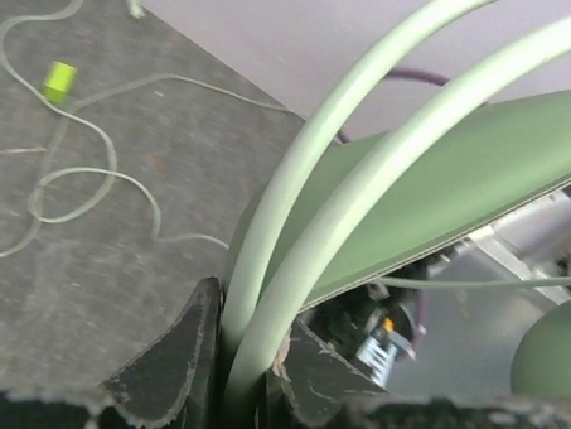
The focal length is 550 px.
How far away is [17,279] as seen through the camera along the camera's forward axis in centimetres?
54.6

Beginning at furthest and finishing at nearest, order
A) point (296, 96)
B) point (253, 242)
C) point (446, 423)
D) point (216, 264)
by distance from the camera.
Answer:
point (296, 96) → point (216, 264) → point (253, 242) → point (446, 423)

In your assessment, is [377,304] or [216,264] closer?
[216,264]

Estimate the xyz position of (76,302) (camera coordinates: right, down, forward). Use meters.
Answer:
(-0.222, 0.093, 0.561)

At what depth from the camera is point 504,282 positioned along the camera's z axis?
85.3cm

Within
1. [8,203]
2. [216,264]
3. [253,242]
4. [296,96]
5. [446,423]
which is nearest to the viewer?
[446,423]

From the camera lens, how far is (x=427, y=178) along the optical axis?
108mm

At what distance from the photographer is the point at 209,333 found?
0.100m

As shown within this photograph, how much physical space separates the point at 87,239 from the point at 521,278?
2.233 feet

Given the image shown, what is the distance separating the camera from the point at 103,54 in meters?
0.781

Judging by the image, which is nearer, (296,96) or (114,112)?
(114,112)

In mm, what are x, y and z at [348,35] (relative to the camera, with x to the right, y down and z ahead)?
(92, -266, 820)

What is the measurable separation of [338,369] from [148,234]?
588mm

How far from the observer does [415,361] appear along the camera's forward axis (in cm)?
71.7

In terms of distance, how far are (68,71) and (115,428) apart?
0.739 m

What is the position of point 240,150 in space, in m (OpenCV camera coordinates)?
(-0.068, -0.093, 0.796)

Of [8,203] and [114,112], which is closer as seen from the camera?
[8,203]

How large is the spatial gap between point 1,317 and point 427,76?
2.105 ft

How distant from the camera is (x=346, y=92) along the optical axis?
0.102 meters

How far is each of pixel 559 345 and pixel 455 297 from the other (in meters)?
0.623

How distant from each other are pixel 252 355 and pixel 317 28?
80.1cm

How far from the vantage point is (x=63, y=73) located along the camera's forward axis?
68.9 centimetres

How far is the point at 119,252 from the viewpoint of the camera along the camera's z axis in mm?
617
